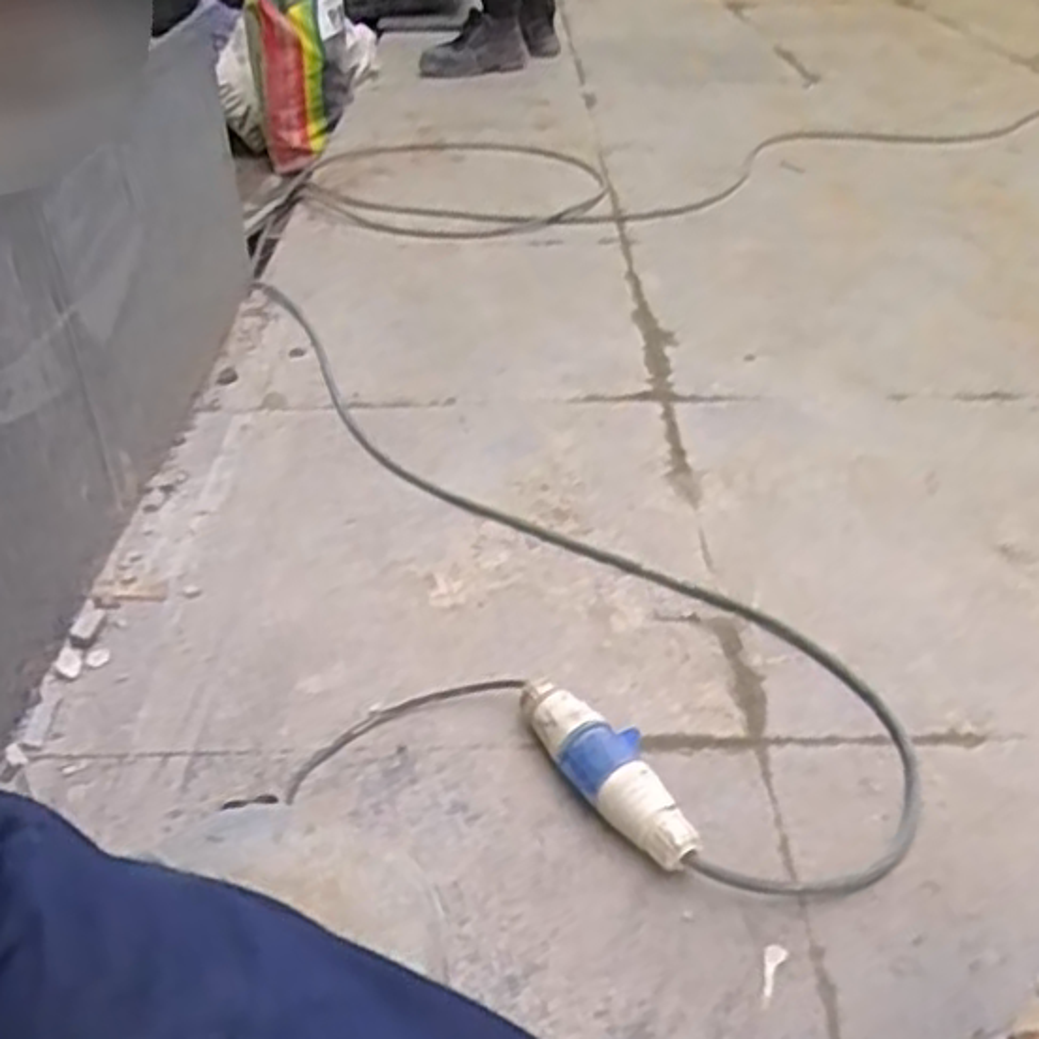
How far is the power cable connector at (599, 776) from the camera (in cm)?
83.6
